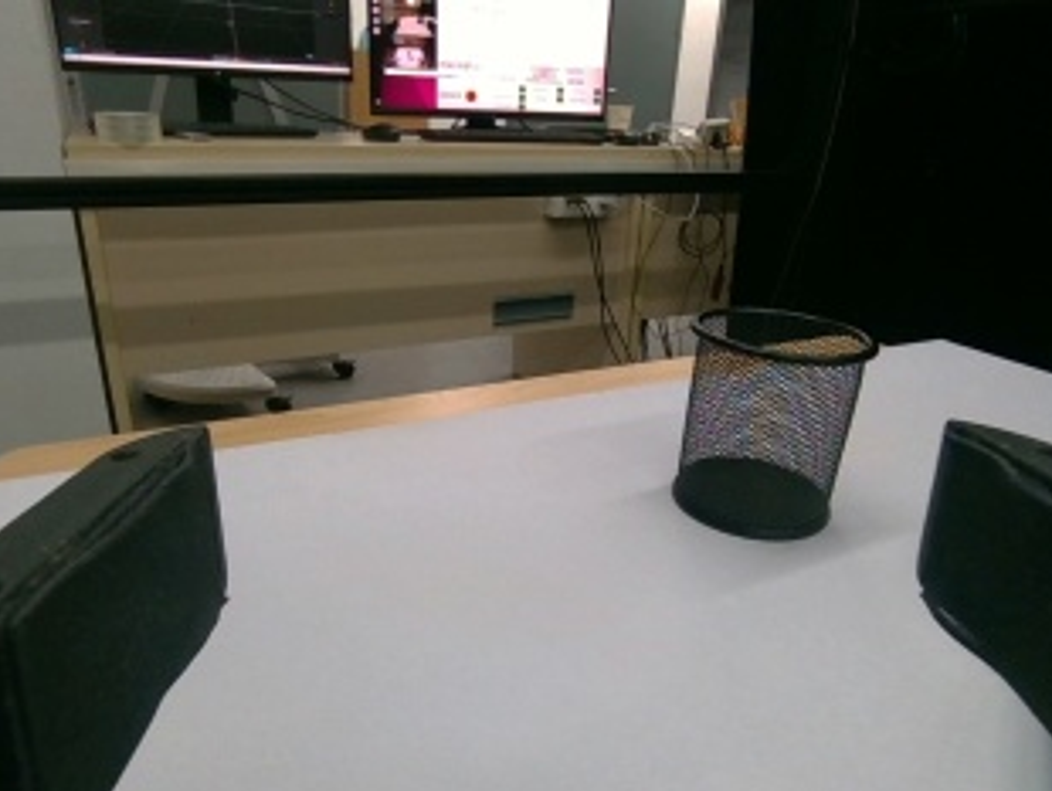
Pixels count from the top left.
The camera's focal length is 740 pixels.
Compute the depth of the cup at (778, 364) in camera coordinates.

Looks like 33.6 cm.

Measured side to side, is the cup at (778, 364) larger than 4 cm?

yes

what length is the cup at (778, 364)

I'd put the cup at (778, 364) at 12.4 cm.

